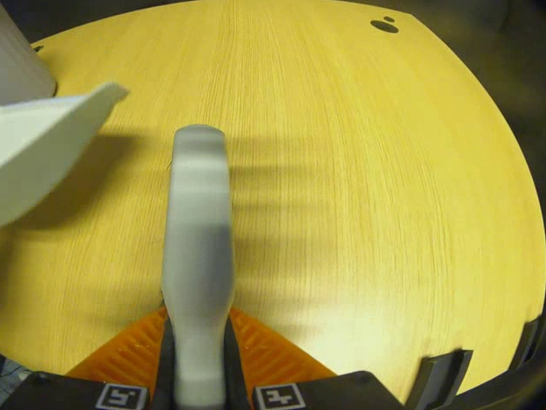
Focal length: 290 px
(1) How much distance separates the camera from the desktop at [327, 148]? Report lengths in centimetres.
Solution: 26.5
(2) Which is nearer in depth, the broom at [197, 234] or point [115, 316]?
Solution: broom at [197, 234]
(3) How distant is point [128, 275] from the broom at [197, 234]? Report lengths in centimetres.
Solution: 12.8
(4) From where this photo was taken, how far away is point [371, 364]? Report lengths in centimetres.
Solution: 18.5
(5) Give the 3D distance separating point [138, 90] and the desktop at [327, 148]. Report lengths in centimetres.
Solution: 24.2
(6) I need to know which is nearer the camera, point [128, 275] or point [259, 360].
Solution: point [259, 360]
